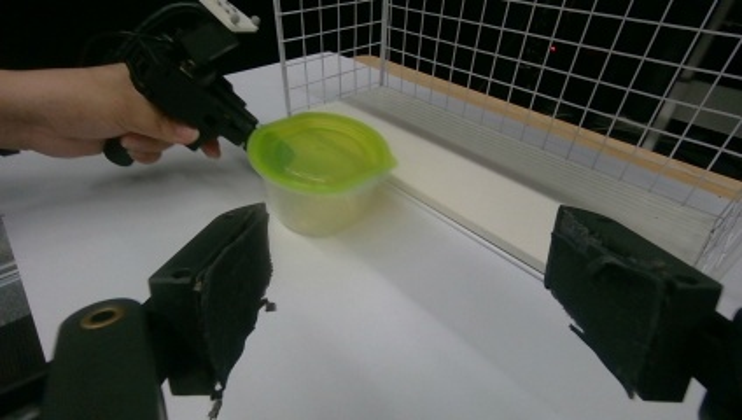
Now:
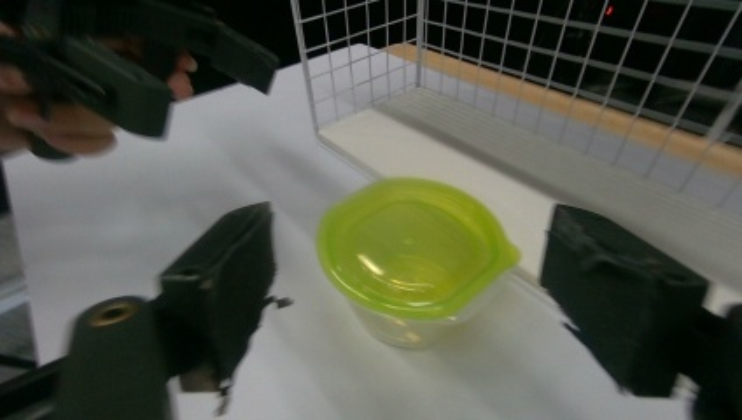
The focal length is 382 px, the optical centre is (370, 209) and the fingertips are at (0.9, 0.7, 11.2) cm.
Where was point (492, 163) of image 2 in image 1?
[443, 145]
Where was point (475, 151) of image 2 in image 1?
[428, 136]
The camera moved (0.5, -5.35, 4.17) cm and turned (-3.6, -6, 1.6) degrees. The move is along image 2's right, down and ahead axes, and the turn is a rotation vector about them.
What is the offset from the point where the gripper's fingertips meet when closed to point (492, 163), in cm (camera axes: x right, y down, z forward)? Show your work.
In image 1: (443, 145)
Lens distortion: small
Without the rotation = (443, 145) rotated by (3.6, 6, -1.6) degrees = (484, 115)
Disparity in y = 115 − 163 = -48 px
Pixels from centre = 115 − 209 = -94 px
Depth = (focal length × move down − pixels from centre × move ahead) / disparity = (382 × (-5.35) − (-94) × 4.17) / (-48) = (-2043.7 − (-391.98)) / (-48) = -1651.72 / (-48) = 34.4 cm
Right of the camera = (x − centre x) × depth / focal length = (492 − 370) × 34.4 / 382 = 11.0 cm
Down from the camera = (y − centre y) × depth / focal length = (163 − 209) × 34.4 / 382 = -4.1 cm
From the fingertips = (right, down, depth) − fingertips = (11.0, -4.1, 34.4) − (0.9, 0.7, 11.2) = (10.1, -4.8, 23.2) cm
Between the fingers? no
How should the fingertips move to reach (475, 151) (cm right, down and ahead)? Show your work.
In image 1: (428, 136)
Lens distortion: small
Without the rotation = (428, 136) rotated by (3.6, 6, -1.6) degrees = (468, 107)
Disparity in y = 107 − 151 = -44 px
Pixels from centre = 107 − 209 = -102 px
Depth = (focal length × move down − pixels from centre × move ahead) / disparity = (382 × (-5.35) − (-102) × 4.17) / (-44) = (-2043.7 − (-425.34)) / (-44) = -1618.36 / (-44) = 36.8 cm
Right of the camera = (x − centre x) × depth / focal length = (475 − 370) × 36.8 / 382 = 10.1 cm
Down from the camera = (y − centre y) × depth / focal length = (151 − 209) × 36.8 / 382 = -5.6 cm
From the fingertips = (right, down, depth) − fingertips = (10.1, -5.6, 36.8) − (0.9, 0.7, 11.2) = (9.2, -6.3, 25.6) cm
Between the fingers? no
